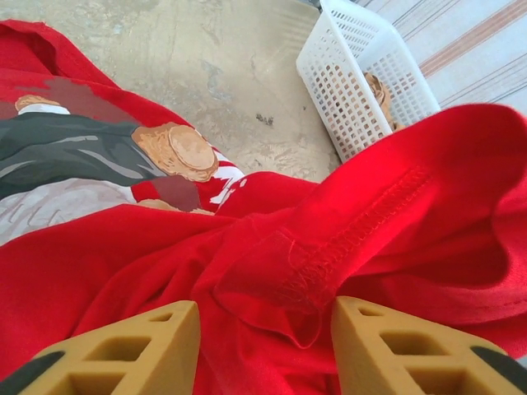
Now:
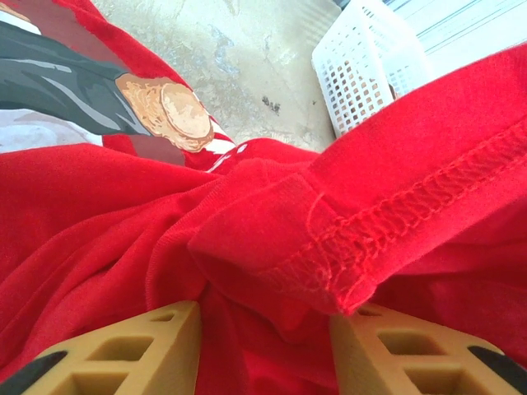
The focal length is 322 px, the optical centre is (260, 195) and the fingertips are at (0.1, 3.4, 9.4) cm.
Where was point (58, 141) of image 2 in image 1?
[98, 198]
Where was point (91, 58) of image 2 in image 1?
[110, 122]
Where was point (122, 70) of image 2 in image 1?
[134, 125]
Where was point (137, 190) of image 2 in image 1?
[166, 235]
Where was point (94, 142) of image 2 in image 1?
[126, 195]
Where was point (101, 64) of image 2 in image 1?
[118, 125]
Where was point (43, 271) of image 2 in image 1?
[113, 303]
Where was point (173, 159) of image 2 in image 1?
[188, 192]
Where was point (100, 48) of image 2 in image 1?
[115, 111]
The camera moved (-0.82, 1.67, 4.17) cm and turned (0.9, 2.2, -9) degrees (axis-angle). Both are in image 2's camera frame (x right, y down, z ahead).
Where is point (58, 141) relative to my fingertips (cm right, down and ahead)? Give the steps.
Same point in image 1: (98, 198)
Lens distortion: small
Without the rotation = (98, 198) rotated by (-0.9, -2.2, 9) degrees = (83, 176)
Shift in y = 176 - 141 = 35 px
Pixels from centre = 176 - 195 = -19 px
Depth = (focal length * move down - pixels from centre * move ahead) / shift = (322 * 1.67 - (-19) * 4.17) / 35 = (537.74 - (-79.23)) / 35 = 616.97 / 35 = 17.6 cm
Right of the camera ~ -11.2 cm
Down from the camera ~ -3.0 cm
From the fingertips = (right, down, depth) - fingertips = (-11.2, -3.0, 17.6) - (0.1, 3.4, 9.4) = (-11.3, -6.4, 8.2) cm
Between the fingers? no
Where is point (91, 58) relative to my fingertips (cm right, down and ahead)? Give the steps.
Same point in image 1: (110, 122)
Lens distortion: small
Without the rotation = (110, 122) rotated by (-0.9, -2.2, 9) degrees = (109, 102)
Shift in y = 102 - 58 = 44 px
Pixels from centre = 102 - 195 = -93 px
Depth = (focal length * move down - pixels from centre * move ahead) / shift = (322 * 1.67 - (-93) * 4.17) / 44 = (537.74 - (-387.81)) / 44 = 925.55 / 44 = 21.0 cm
Right of the camera ~ -11.1 cm
Down from the camera ~ -9.1 cm
From the fingertips = (right, down, depth) - fingertips = (-11.1, -9.1, 21.0) - (0.1, 3.4, 9.4) = (-11.2, -12.5, 11.6) cm
Between the fingers? no
